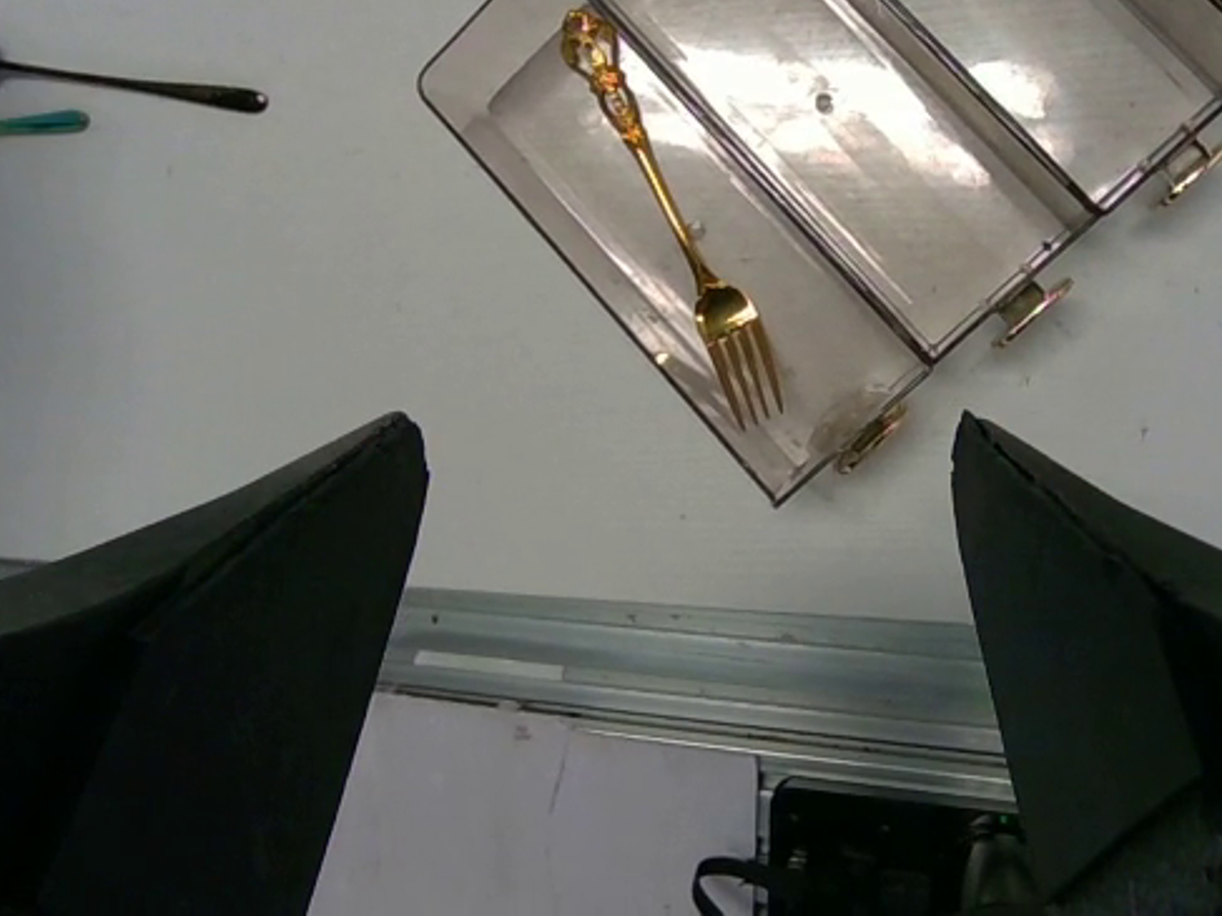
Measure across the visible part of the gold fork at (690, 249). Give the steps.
Real span ≈ 20.1 cm
Opposite edges: (577, 10), (769, 414)
Apparent span = √((769 - 577)² + (414 - 10)²) = 447 px
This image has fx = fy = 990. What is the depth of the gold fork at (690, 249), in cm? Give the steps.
Distance from the camera = focal length · real span / apparent span = 990 · 20.1 / 447 = 44.5 cm
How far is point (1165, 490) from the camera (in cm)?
40.3
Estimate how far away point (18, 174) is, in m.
0.512
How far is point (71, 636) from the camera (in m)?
0.069
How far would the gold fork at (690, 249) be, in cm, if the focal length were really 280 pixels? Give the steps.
Distance from the camera = focal length · real span / apparent span = 280 · 20.1 / 447 = 12.6 cm
